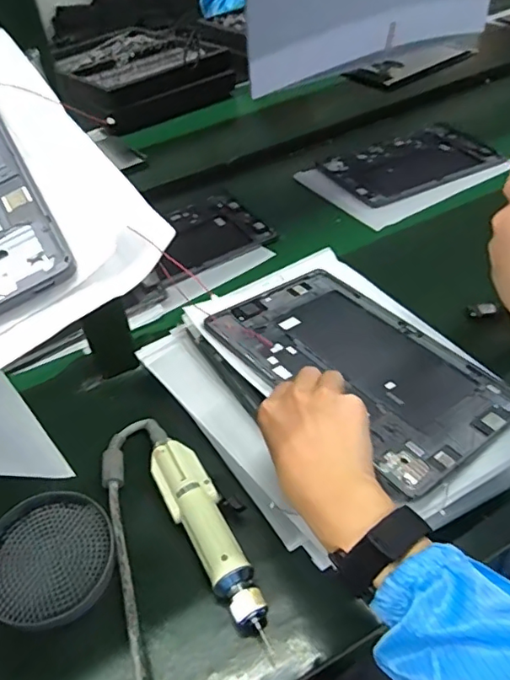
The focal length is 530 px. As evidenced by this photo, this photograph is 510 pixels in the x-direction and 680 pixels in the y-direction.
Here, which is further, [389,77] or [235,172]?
[389,77]

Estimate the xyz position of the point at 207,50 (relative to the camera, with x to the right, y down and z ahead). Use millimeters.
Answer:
(-103, -603, 1153)

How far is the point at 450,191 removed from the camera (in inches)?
32.89

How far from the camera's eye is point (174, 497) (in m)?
0.448

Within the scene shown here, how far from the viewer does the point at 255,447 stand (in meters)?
0.473

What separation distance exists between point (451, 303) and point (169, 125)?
72.6 cm

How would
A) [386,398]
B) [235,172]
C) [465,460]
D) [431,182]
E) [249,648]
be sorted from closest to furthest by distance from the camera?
[249,648]
[465,460]
[386,398]
[431,182]
[235,172]

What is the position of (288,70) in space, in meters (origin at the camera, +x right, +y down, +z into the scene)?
(0.051, -0.431, 0.894)

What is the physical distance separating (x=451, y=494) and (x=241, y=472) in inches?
6.59

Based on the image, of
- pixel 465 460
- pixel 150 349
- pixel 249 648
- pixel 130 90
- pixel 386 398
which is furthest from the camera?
pixel 130 90

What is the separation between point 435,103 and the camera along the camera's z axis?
107.6 cm

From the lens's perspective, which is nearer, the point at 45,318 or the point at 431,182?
the point at 45,318

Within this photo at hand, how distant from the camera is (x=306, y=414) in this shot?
358mm

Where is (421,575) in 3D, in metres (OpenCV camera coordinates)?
(0.088, 0.127, 0.282)

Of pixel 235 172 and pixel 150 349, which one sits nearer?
pixel 150 349

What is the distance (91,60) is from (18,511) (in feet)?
3.866

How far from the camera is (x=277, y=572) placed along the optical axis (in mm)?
430

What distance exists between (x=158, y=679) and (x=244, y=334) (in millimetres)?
300

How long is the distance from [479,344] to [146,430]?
37.1cm

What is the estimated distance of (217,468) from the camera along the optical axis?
468 mm

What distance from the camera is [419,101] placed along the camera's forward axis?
107.6cm

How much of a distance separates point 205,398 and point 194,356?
2.13 inches

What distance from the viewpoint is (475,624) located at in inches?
10.19
